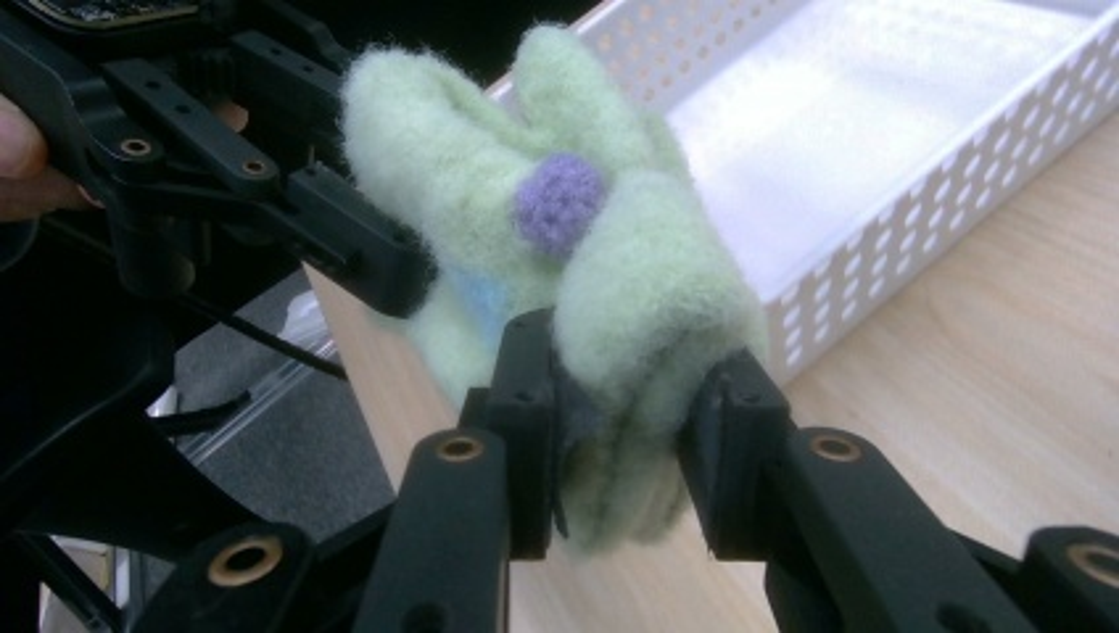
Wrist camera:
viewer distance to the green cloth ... 9cm
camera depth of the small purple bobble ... 9cm
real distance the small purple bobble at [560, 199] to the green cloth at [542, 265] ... 1cm
